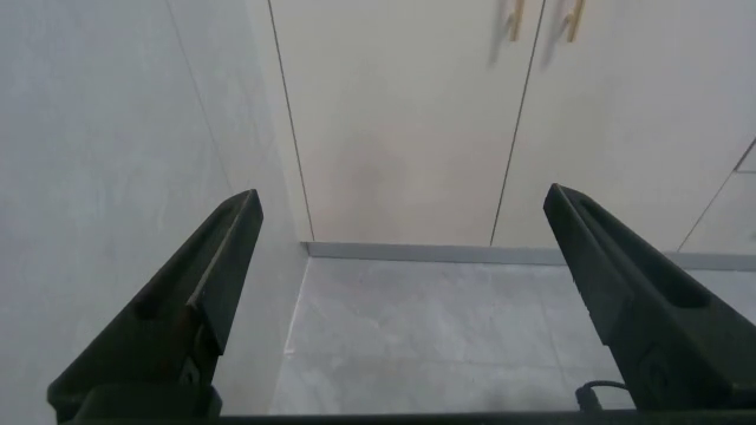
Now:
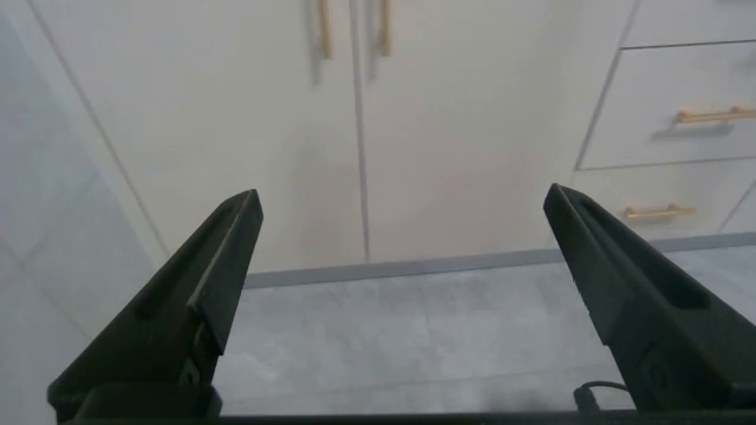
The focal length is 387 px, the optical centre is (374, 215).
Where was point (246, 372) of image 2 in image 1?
[372, 334]
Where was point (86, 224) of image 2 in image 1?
[266, 179]
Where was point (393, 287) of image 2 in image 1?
[506, 273]
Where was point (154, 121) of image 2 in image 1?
[339, 90]
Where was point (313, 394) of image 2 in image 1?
[437, 362]
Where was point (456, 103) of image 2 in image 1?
[620, 93]
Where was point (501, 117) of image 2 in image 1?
[660, 110]
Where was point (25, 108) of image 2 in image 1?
[246, 69]
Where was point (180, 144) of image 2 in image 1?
[354, 114]
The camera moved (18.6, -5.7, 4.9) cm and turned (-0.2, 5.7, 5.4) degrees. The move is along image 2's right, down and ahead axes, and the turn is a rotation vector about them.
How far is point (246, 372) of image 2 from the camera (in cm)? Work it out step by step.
In image 1: (372, 334)
Lens distortion: small
With the camera's turn undone = (372, 334) rotated by (0.2, -5.7, -5.4) degrees = (345, 334)
Parallax in x = 345 - 246 = 99 px
Pixels from centre = 345 - 374 = -29 px
Depth = (focal length · move right - pixels from centre · move ahead) / parallax = (387 · 18.6 - (-29) · 4.9) / 99 = (7198.2 - (-142.1)) / 99 = 7340.3 / 99 = 74.1 cm
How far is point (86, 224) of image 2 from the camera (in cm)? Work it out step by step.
In image 1: (266, 179)
Lens distortion: small
With the camera's turn undone = (266, 179) rotated by (0.2, -5.7, -5.4) degrees = (220, 189)
Parallax in x = 220 - 86 = 134 px
Pixels from centre = 220 - 374 = -154 px
Depth = (focal length · move right - pixels from centre · move ahead) / parallax = (387 · 18.6 - (-154) · 4.9) / 134 = (7198.2 - (-754.6)) / 134 = 7952.8 / 134 = 59.3 cm
